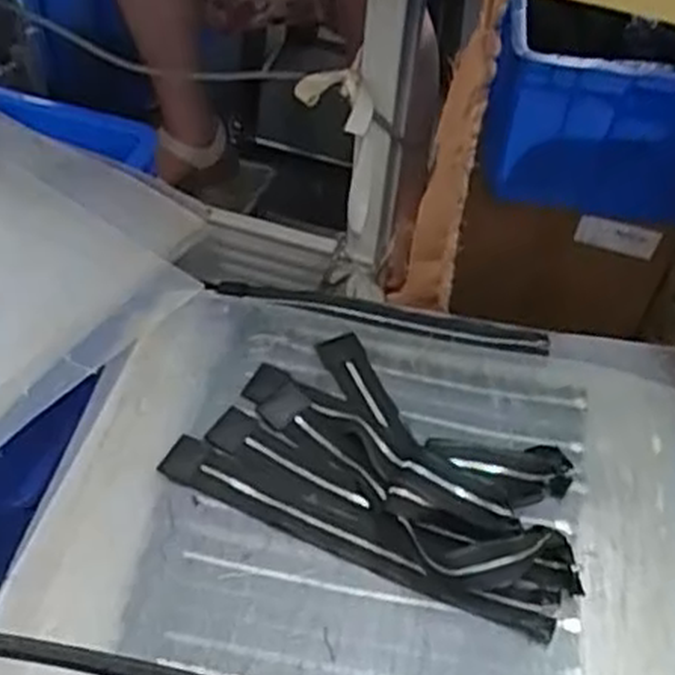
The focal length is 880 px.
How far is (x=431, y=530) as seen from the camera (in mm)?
607

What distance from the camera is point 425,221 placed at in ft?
2.302

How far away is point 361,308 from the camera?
0.781 metres

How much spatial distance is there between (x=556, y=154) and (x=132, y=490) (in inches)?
25.36

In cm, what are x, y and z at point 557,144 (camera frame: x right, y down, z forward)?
(25.5, -22.2, 100.8)

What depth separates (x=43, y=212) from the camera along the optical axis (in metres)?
0.847

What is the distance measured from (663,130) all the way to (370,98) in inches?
14.78

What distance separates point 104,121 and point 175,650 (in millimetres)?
590

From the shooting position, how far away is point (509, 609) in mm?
575

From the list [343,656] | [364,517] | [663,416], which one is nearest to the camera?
[343,656]

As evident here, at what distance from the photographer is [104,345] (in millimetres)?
729

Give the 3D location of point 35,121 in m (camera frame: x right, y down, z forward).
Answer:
(-0.326, -0.234, 0.982)

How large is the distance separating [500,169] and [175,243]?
1.395 feet

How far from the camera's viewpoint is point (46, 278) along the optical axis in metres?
0.797

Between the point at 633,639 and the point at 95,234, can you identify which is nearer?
the point at 633,639

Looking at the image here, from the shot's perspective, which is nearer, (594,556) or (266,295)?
(594,556)

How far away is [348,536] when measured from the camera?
0.616 metres

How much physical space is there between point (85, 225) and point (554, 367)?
450 millimetres

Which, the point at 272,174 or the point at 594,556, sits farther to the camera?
the point at 272,174

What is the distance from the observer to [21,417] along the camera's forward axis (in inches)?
26.95

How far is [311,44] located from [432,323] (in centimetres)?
88.2

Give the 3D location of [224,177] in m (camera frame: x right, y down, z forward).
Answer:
(-0.167, -0.238, 1.334)

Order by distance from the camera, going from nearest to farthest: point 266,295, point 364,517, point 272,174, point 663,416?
point 364,517 < point 663,416 < point 266,295 < point 272,174
